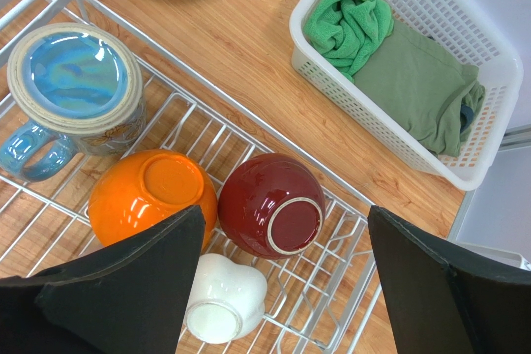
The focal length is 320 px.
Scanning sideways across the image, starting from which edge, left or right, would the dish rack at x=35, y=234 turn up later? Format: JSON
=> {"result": "right"}
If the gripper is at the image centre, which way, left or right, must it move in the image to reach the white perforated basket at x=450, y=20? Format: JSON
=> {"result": "right"}
